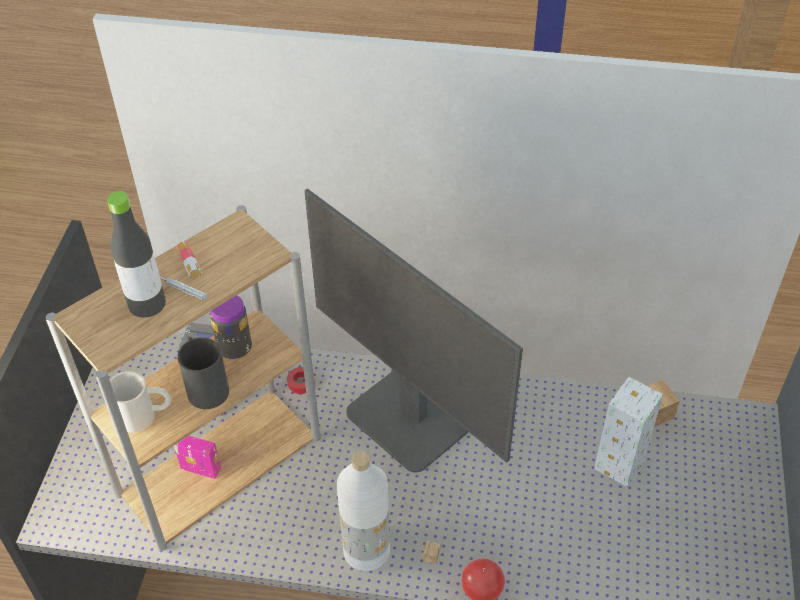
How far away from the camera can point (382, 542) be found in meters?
1.960

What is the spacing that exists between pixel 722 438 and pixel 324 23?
2869 millimetres

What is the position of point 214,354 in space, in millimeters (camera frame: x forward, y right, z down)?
(1916, -328, 96)

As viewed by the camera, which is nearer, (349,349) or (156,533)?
(156,533)

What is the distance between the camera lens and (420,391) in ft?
6.918

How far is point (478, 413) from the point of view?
6.488 ft

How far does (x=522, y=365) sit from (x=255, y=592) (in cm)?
90.8

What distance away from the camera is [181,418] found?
191.3 cm

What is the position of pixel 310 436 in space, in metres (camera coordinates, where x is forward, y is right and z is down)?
(2.202, -0.182, 0.277)

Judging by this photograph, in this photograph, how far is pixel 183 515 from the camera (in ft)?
6.837

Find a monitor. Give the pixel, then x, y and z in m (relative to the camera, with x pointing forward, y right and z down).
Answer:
(413,346), at (2.025, 0.025, 0.087)

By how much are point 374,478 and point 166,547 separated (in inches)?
18.93

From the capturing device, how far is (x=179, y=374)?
1.978m

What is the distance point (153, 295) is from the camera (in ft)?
5.559

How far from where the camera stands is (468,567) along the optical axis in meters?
1.949

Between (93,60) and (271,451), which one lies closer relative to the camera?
(271,451)

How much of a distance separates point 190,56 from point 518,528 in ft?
3.775

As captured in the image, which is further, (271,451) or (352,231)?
(271,451)
